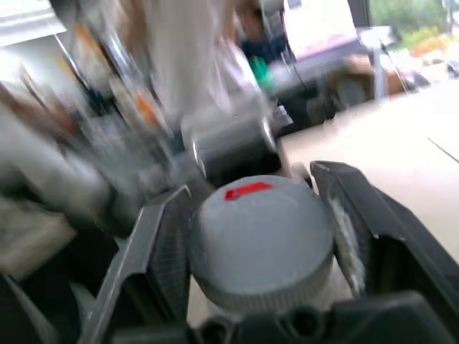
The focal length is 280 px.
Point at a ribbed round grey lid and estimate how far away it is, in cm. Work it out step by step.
Location: (262, 243)
Edges: (190, 243), (332, 243)
Span in pixels = 332 - 190 = 142 px
Real span ≈ 4.1 cm
Depth = focal length * real span / span in pixels = 280 * 4.1 / 142 = 8.1 cm
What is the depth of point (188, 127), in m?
0.143
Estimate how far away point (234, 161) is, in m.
0.132
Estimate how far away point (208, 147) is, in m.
0.131
